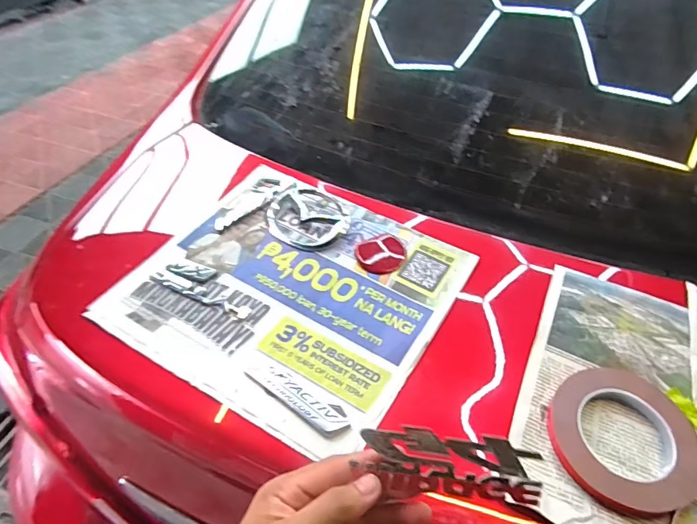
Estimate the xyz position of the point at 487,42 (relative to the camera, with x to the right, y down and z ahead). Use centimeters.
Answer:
(20.3, -31.6, 65.4)

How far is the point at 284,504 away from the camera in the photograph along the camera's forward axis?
0.285m

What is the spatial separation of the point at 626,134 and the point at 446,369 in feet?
1.327

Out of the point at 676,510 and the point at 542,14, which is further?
the point at 542,14

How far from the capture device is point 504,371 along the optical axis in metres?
0.418

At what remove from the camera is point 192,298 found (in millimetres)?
491

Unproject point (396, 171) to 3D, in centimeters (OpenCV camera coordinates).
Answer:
(6.6, -12.1, 61.2)

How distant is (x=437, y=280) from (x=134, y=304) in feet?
1.053

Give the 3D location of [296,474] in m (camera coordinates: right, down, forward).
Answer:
(-0.034, 0.141, 0.297)

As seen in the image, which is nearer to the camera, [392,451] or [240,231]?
[392,451]

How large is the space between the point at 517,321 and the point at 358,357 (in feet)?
0.555

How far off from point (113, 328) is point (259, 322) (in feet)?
0.464

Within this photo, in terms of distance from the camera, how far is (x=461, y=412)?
39.3 cm

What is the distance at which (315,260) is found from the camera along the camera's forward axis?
521mm

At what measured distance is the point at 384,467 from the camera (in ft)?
0.946

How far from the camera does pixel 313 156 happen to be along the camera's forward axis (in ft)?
2.127

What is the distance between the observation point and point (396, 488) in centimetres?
28.9

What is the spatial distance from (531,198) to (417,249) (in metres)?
0.172

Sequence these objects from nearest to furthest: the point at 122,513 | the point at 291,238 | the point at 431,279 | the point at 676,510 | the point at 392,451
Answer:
the point at 392,451, the point at 676,510, the point at 431,279, the point at 291,238, the point at 122,513

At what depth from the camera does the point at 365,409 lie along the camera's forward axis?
15.54 inches

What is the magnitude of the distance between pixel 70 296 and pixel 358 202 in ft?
1.095

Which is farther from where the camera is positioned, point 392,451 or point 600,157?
point 600,157

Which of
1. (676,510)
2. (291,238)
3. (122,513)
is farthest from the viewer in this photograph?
(122,513)
